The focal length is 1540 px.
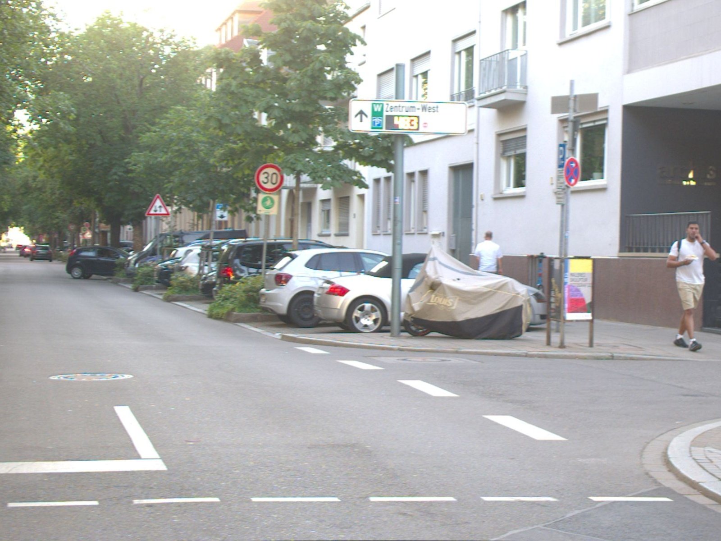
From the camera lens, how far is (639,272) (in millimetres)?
28114

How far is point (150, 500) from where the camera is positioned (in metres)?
8.87

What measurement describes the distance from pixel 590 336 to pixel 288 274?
6221mm

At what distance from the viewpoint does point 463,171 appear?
40.1m

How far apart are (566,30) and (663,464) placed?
22.4 meters

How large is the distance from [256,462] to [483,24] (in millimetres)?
29156

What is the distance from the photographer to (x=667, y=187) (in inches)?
1129

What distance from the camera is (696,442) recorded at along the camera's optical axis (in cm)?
1177

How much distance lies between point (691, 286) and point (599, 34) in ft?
31.0

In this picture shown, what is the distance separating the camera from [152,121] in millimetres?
62407

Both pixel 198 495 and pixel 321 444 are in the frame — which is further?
pixel 321 444

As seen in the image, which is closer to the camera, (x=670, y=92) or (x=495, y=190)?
(x=670, y=92)

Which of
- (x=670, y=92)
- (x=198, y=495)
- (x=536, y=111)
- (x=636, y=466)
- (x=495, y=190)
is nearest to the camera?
(x=198, y=495)

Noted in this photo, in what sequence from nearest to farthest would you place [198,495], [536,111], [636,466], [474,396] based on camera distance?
1. [198,495]
2. [636,466]
3. [474,396]
4. [536,111]

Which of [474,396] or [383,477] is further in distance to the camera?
[474,396]

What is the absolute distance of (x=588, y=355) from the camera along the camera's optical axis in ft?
68.4

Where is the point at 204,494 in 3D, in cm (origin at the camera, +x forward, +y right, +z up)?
(915, -92, -132)

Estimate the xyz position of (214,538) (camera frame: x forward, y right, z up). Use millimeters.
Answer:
(7866, -742, -1354)

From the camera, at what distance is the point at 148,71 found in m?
62.8

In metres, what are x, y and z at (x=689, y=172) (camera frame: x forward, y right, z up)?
(28.71, 6.13, 1.81)

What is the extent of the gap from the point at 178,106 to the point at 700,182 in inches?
1531

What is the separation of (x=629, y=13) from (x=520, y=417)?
17057 mm

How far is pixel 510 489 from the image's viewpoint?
963 cm
